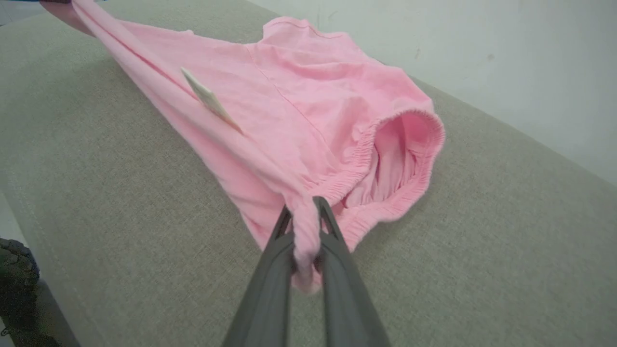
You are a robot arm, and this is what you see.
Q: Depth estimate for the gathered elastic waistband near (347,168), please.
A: 18.4 cm
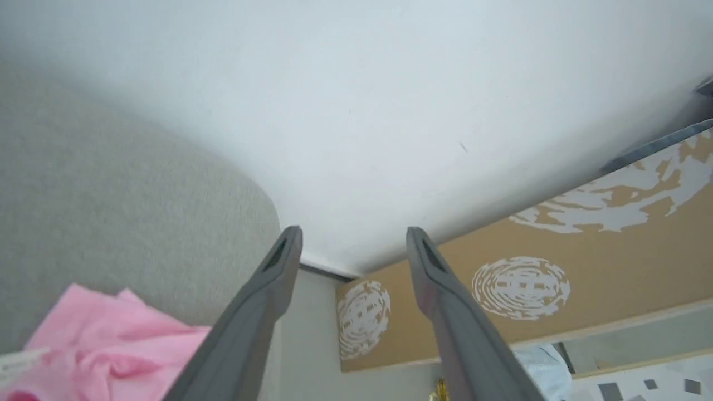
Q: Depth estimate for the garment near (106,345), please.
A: 17.7 cm
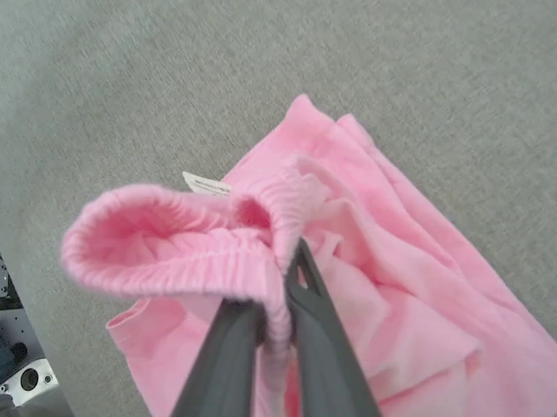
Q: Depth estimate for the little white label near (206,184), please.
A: 19.1 cm
